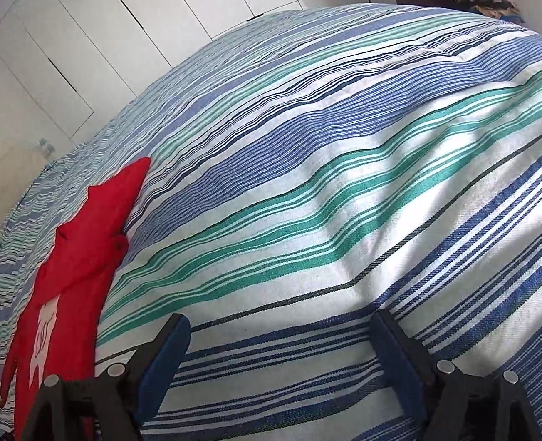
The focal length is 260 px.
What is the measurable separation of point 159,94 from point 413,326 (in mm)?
959

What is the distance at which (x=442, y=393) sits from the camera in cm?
4.4

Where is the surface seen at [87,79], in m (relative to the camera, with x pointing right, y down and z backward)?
(-1.510, -1.209, -1.485)

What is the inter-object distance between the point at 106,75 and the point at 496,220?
2371 millimetres

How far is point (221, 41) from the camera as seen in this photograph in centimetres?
98.5

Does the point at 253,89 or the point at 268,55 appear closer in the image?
the point at 253,89

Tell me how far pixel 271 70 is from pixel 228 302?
29.6 cm

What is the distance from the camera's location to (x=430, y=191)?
0.100 metres

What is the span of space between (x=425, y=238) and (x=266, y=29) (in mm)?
872

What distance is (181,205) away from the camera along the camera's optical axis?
188 mm

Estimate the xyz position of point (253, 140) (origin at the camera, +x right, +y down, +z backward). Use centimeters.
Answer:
(-1.4, -6.2, -19.4)

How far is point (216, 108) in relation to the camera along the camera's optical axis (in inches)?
11.30

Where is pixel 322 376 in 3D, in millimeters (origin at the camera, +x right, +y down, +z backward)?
(18, 54, -76)

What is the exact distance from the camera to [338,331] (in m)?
0.084

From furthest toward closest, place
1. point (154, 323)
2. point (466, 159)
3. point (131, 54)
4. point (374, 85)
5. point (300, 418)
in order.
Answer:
point (131, 54) → point (374, 85) → point (154, 323) → point (466, 159) → point (300, 418)

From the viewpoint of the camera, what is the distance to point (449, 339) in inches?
2.50

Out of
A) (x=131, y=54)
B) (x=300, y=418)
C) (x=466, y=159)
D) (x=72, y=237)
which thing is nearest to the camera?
(x=300, y=418)

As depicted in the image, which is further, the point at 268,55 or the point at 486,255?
the point at 268,55

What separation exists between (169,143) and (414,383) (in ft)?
1.085

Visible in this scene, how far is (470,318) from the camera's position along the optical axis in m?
0.063

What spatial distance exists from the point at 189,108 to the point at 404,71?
0.299 meters

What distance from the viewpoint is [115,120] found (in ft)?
3.593

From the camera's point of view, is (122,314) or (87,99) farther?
(87,99)
